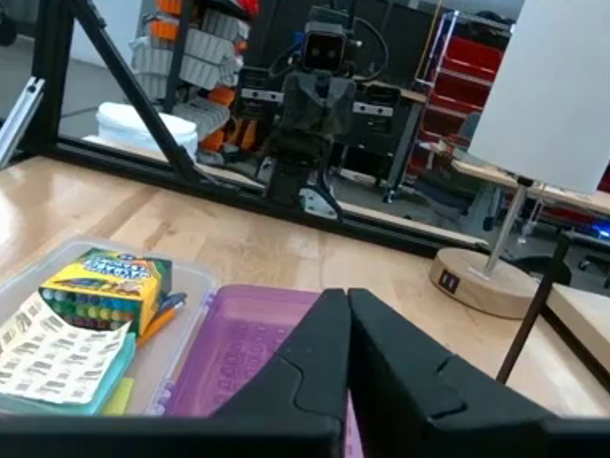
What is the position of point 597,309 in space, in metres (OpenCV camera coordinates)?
(0.167, 0.046, 0.300)

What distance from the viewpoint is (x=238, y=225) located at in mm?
685

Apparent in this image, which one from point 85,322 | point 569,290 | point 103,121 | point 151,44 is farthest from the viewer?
point 151,44

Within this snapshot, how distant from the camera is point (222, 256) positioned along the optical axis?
585 millimetres

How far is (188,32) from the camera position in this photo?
2517 mm

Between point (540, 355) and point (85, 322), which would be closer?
point (85, 322)

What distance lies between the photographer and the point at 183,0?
2428mm

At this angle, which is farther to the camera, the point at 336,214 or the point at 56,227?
the point at 336,214

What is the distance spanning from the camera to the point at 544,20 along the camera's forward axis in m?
0.563

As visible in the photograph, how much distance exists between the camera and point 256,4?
117.05 inches

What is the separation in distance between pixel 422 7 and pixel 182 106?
2.503 m

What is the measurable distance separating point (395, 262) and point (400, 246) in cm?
6.1

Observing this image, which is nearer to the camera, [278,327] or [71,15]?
[278,327]

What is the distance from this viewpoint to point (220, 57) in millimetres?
2584

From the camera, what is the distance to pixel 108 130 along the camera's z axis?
2.161 meters

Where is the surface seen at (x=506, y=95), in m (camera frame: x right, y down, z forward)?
(0.234, -0.155, 0.606)

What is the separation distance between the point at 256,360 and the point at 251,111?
11.77 inches

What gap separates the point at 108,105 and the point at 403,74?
7.820 ft

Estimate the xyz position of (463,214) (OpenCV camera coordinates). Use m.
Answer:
(0.895, -0.082, 2.973)

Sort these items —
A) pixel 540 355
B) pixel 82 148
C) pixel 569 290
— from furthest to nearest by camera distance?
pixel 82 148 → pixel 540 355 → pixel 569 290

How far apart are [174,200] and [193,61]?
2037 millimetres

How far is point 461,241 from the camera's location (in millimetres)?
831

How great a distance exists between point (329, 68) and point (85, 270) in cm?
35.0
